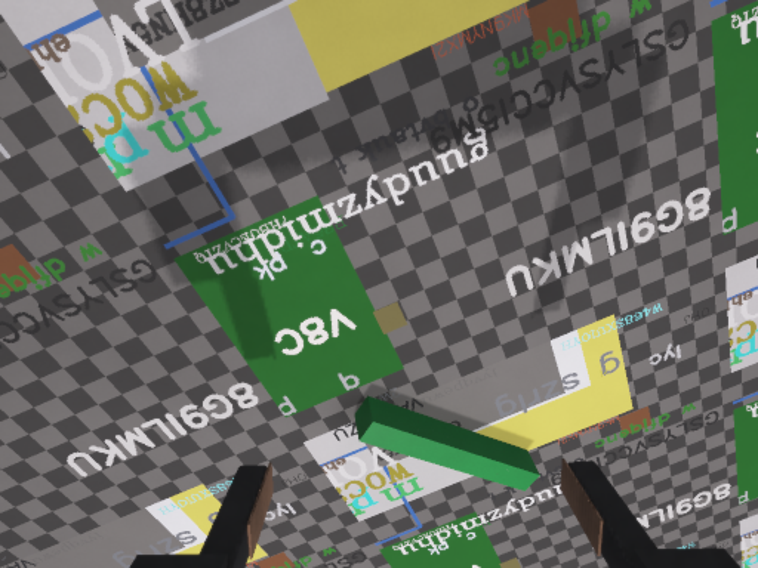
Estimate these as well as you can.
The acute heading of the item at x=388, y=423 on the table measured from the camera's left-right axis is 31°.
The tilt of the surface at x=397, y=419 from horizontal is 90°.
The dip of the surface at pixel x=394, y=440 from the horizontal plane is 0°.
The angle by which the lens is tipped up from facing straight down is 32°.
